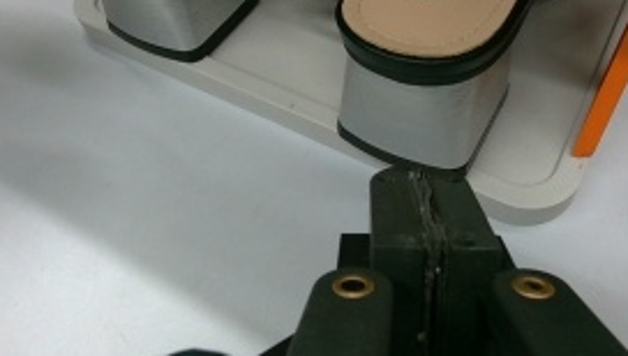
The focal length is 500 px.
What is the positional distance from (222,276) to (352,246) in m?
0.099

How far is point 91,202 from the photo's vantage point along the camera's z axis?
200 millimetres

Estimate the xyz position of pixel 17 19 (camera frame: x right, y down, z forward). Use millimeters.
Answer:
(-146, -79, 266)

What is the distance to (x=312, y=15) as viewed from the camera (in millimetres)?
230

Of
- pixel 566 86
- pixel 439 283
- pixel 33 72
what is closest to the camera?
pixel 439 283

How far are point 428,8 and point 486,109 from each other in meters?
0.042

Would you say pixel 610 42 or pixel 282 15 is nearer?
pixel 610 42

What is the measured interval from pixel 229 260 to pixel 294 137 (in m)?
0.056

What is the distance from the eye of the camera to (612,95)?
0.157m

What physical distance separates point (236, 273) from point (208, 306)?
1.4 centimetres

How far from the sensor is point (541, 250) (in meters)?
0.165

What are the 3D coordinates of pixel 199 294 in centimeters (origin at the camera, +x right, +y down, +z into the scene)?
(-3.8, 3.9, 17.4)

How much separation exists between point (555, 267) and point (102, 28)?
0.214 m

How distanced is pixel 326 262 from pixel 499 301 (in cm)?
11.4

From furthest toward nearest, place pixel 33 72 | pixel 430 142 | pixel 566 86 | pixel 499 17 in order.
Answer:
1. pixel 33 72
2. pixel 566 86
3. pixel 430 142
4. pixel 499 17

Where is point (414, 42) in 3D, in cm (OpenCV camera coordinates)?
(2.8, -3.7, 13.6)

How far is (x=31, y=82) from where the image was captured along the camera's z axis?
24.0cm

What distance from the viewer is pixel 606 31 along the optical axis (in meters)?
0.202

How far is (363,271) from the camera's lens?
2.82 inches

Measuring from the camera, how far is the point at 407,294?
0.074 m

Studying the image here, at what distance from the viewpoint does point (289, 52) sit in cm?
21.9

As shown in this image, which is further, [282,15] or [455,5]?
[282,15]

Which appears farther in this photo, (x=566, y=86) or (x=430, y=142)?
(x=566, y=86)
